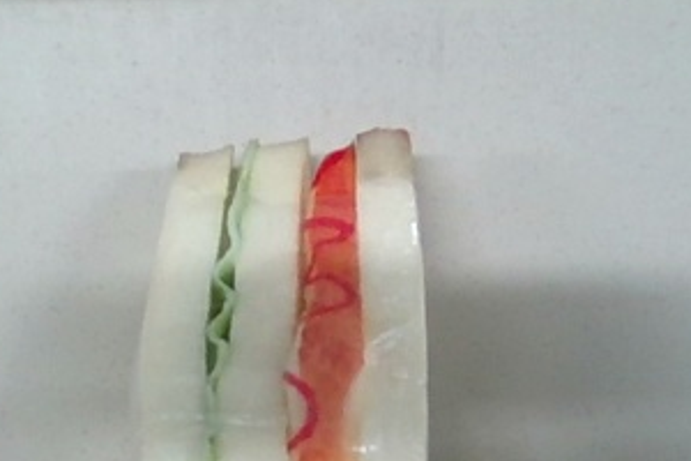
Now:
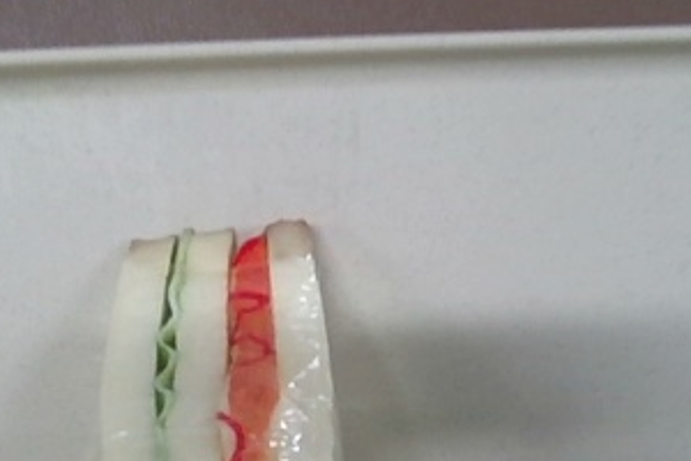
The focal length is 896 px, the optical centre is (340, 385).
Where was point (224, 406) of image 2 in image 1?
[293, 365]
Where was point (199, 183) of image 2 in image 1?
[258, 102]
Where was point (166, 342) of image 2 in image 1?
[223, 279]
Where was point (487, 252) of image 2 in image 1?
[582, 190]
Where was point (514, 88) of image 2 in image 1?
[623, 0]
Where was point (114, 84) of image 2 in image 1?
out of view
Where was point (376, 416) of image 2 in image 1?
[449, 373]
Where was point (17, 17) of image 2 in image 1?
out of view
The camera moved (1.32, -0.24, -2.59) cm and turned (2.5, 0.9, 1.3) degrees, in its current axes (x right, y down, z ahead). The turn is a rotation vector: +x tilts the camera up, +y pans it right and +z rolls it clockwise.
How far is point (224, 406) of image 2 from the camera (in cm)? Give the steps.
In image 1: (293, 365)
Lens distortion: small
Corrected for the turn = (293, 365) rotated by (-2.5, -0.9, -1.3) degrees = (279, 405)
Shift in x = 279 − 224 = 55 px
Pixels from centre = 279 − 340 = -61 px
Depth = (focal length × move right − pixels from centre × move ahead) / shift = (896 × 1.32 − (-61) × (-2.59)) / 55 = (1182.72 − 157.99) / 55 = 1024.73 / 55 = 18.6 cm
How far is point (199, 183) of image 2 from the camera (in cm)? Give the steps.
In image 1: (258, 102)
Lens distortion: small
Corrected for the turn = (258, 102) rotated by (-2.5, -0.9, -1.3) degrees = (239, 146)
Shift in x = 239 − 199 = 40 px
Pixels from centre = 239 − 340 = -101 px
Depth = (focal length × move right − pixels from centre × move ahead) / shift = (896 × 1.32 − (-101) × (-2.59)) / 40 = (1182.72 − 261.59) / 40 = 921.13 / 40 = 23.0 cm
